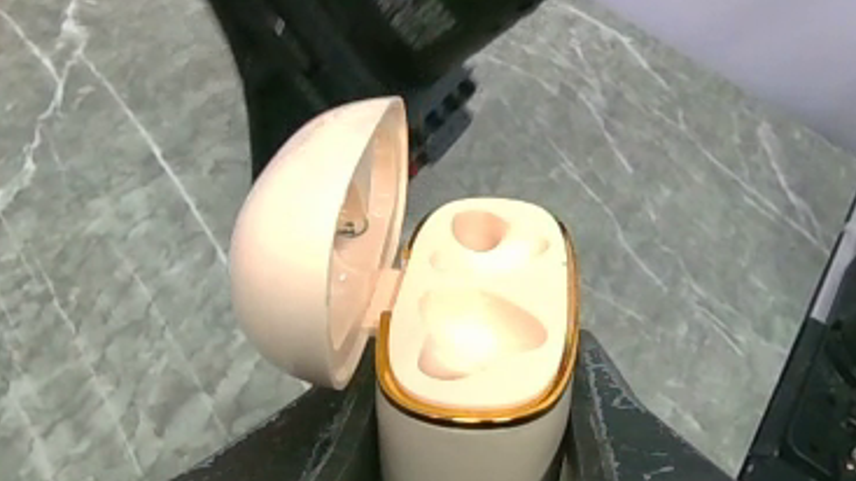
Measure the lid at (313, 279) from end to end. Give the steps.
Real size ≈ 3.4 cm
Edges: (304, 379), (329, 111)
Apparent size = √((329 − 304)² + (379 − 111)²) = 269 px
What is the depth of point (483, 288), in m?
0.115
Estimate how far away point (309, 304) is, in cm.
10.0
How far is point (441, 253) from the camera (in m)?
0.122
